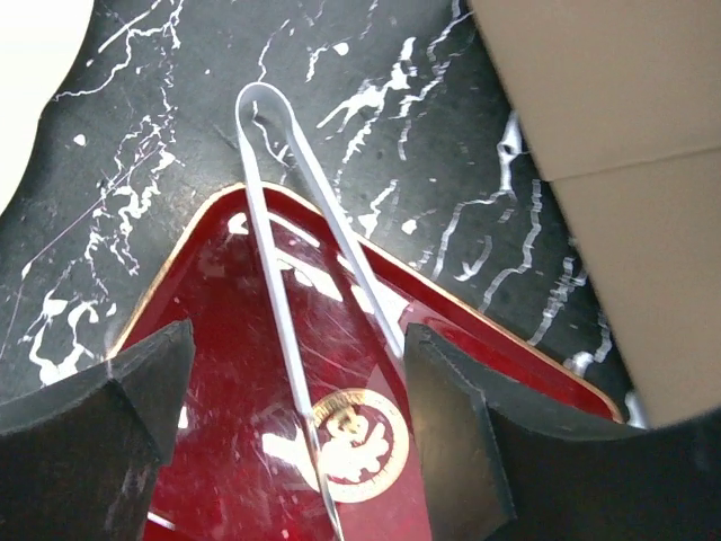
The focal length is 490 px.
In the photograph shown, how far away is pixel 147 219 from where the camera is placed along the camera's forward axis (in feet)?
0.70

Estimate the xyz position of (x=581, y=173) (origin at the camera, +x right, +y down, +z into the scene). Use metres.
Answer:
(0.098, -0.043, 0.225)

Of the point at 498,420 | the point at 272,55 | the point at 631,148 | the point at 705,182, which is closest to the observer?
the point at 498,420

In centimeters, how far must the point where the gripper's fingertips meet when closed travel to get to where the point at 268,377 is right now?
8.8

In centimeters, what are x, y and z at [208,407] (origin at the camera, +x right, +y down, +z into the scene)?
(-7.0, 6.3, 22.0)

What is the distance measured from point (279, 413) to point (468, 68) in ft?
0.63

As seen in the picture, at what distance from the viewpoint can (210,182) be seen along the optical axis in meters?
0.22

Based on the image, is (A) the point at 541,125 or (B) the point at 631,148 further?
(A) the point at 541,125

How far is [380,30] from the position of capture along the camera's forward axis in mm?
236

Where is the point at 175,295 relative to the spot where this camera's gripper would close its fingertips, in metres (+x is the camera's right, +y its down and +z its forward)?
(-0.063, -0.008, 0.065)

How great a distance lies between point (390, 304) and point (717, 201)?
0.13 m

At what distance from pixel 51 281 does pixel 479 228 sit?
0.20m

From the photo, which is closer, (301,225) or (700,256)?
(700,256)

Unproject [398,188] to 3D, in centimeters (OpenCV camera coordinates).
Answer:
(1.8, -4.0, 24.2)

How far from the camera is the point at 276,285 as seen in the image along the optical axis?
0.741 ft

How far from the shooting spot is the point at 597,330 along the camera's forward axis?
27.5cm

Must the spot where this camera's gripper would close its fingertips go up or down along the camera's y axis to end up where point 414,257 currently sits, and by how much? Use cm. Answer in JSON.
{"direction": "up", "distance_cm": 2.6}

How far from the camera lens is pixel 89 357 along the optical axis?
0.682 ft

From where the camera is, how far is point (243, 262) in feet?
0.72

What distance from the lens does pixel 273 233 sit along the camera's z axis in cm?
22.4

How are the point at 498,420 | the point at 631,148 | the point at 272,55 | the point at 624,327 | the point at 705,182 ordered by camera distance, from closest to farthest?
the point at 498,420 < the point at 705,182 < the point at 631,148 < the point at 272,55 < the point at 624,327

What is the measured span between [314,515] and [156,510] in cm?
7.5

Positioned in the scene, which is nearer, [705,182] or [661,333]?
[705,182]

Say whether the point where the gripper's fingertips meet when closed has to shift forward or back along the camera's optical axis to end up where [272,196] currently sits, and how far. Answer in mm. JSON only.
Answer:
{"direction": "forward", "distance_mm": 75}

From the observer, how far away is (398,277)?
235 mm

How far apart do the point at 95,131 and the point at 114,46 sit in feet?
0.12
